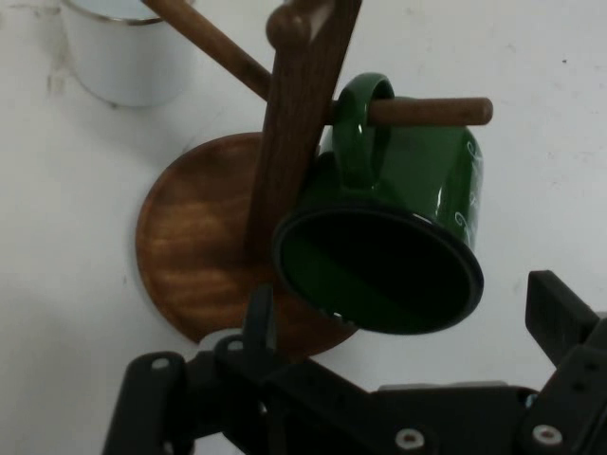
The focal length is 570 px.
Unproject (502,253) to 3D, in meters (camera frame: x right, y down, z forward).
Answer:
(0.128, 0.017, 0.371)

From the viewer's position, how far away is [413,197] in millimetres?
217

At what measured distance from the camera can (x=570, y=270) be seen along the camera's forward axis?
14.79 inches

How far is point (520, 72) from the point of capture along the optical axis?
0.448 m

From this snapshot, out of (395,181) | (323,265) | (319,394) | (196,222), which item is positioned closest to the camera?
(319,394)

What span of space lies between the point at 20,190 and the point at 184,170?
0.091 metres

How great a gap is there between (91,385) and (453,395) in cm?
22.3

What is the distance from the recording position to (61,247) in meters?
0.313

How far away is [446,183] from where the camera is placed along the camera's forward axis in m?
0.230

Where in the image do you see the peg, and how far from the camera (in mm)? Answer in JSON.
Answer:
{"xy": [426, 111], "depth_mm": 202}

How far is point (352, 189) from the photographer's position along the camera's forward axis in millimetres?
219

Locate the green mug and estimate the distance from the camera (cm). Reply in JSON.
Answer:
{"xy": [416, 190], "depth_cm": 22.1}

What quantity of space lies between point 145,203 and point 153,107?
0.267 feet

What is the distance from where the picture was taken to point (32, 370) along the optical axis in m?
0.283

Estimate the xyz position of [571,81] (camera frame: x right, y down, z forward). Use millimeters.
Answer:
(210, -114, 455)

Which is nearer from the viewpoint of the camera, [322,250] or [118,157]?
[322,250]

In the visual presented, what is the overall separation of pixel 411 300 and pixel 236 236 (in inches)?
4.13

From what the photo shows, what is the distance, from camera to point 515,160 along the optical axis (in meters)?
0.408

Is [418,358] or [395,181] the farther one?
[418,358]
